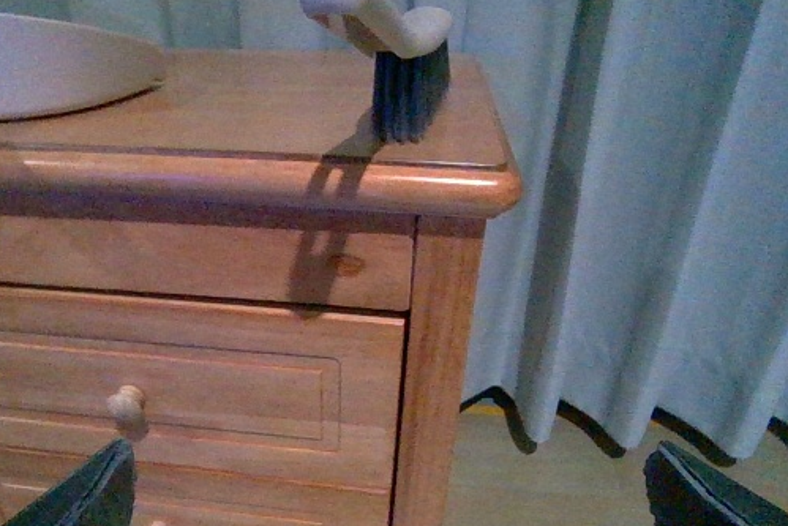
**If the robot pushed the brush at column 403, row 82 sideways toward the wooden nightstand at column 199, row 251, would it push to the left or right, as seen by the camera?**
left

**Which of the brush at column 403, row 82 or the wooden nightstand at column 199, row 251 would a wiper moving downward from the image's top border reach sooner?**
the brush

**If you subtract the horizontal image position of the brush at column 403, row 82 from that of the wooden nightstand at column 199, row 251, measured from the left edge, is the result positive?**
no

